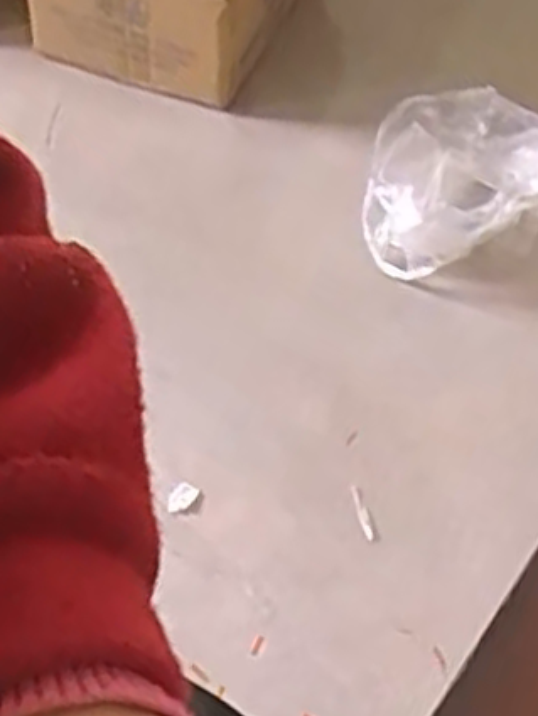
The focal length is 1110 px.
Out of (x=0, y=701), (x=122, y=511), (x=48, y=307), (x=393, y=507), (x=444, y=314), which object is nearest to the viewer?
(x=0, y=701)

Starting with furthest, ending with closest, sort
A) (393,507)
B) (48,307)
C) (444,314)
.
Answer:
(444,314) → (393,507) → (48,307)

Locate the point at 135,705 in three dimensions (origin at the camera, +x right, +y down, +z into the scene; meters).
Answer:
(-0.028, 0.074, 0.234)

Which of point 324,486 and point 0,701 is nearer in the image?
point 0,701

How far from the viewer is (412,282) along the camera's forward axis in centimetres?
139.3

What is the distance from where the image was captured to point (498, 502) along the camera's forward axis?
120.0 centimetres

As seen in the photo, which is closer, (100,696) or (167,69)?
(100,696)

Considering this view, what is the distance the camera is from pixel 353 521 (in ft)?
3.871

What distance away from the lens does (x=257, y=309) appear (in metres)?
1.364

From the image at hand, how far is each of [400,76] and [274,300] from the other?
1.487ft

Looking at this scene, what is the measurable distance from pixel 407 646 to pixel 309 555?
0.145 metres

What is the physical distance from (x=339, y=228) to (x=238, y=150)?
0.631 ft

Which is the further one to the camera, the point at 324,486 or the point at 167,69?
the point at 167,69

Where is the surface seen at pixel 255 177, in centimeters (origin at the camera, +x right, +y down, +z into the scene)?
(-1.5, -23.2, 149.0)

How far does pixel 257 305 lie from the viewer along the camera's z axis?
1.367 metres

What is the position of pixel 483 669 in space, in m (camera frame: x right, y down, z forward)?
(0.064, 0.093, 0.322)

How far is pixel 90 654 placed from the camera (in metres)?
0.236

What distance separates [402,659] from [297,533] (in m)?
0.180

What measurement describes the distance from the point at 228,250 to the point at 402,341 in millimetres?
246

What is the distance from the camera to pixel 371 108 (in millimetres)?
1652

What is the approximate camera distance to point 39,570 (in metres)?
0.248

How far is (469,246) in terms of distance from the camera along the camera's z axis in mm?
1394

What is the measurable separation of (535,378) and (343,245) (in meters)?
0.295
